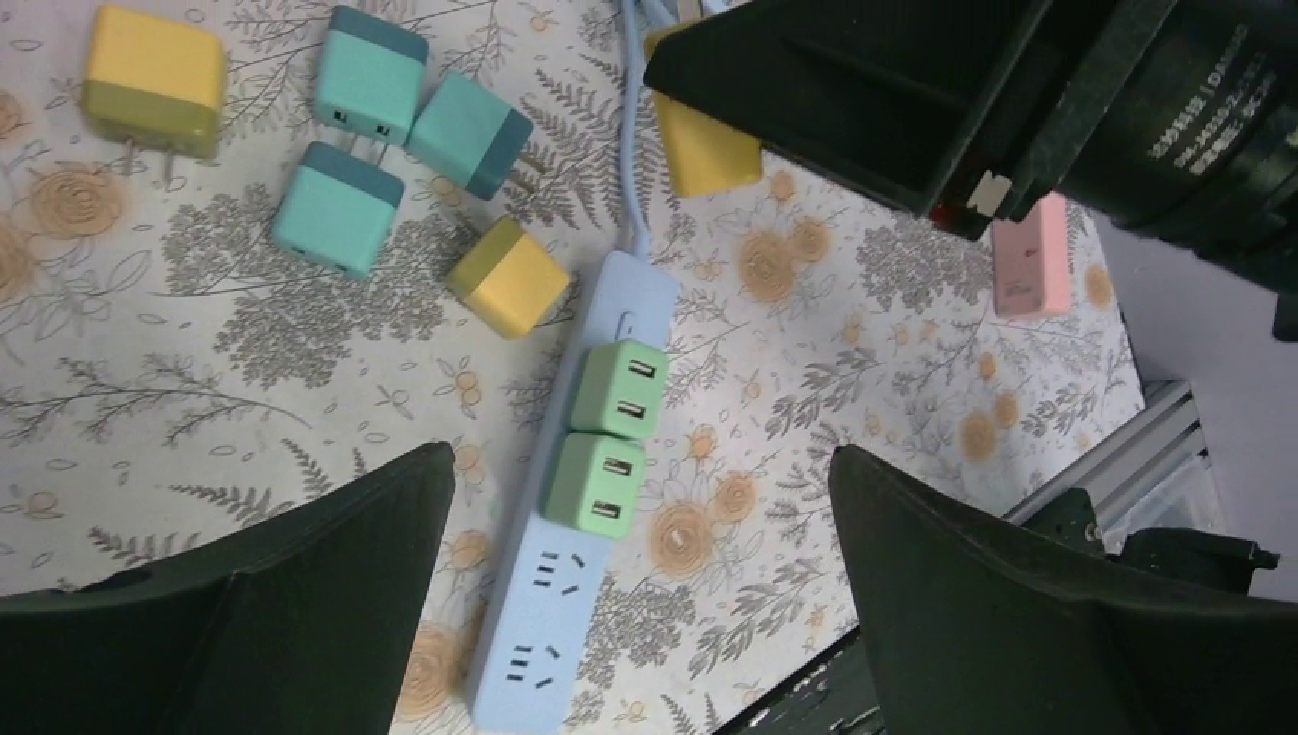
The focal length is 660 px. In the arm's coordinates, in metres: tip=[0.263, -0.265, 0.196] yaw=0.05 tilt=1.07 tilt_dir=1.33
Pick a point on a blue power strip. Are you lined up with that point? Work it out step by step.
Blue power strip: pixel (551, 555)
Going straight down, the gripper lands at: (462, 455)
Gap right in the picture ≈ 0.036 m
Gap up in the picture ≈ -0.045 m
Picture right, in the arm's axes = (cos(yaw), sin(yaw)) = (cos(0.05), sin(0.05)) = (0.999, 0.050)
Picture up, in the arm's axes = (-sin(yaw), cos(yaw)) = (-0.050, 0.999)
Move = gap right × picture right + gap up × picture up = 0.036 × (0.999, 0.050) + (-0.045) × (-0.050, 0.999) = (0.038, -0.043) m
Target = tip + move = (0.263, -0.265) + (0.038, -0.043) = (0.301, -0.308) m
Length of the move = √(0.038² + (-0.043)²) = 0.057 m
Lined up (within 0.02 m)? 0.057 ≥ 0.02, so no
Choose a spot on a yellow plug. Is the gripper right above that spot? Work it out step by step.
Yellow plug: pixel (507, 279)
Going straight down, the gripper lands at: (462, 455)
Gap right in the picture ≈ 0.010 m
Gap up in the picture ≈ 0.081 m
Picture right, in the arm's axes = (cos(yaw), sin(yaw)) = (cos(0.05), sin(0.05)) = (0.999, 0.050)
Picture up, in the arm's axes = (-sin(yaw), cos(yaw)) = (-0.050, 0.999)
Move = gap right × picture right + gap up × picture up = 0.010 × (0.999, 0.050) + 0.081 × (-0.050, 0.999) = (0.006, 0.081) m
Target = tip + move = (0.263, -0.265) + (0.006, 0.081) = (0.269, -0.184) m
Length of the move = √(0.006² + 0.081²) = 0.081 m
Lined up (within 0.02 m)? 0.081 ≥ 0.02, so no
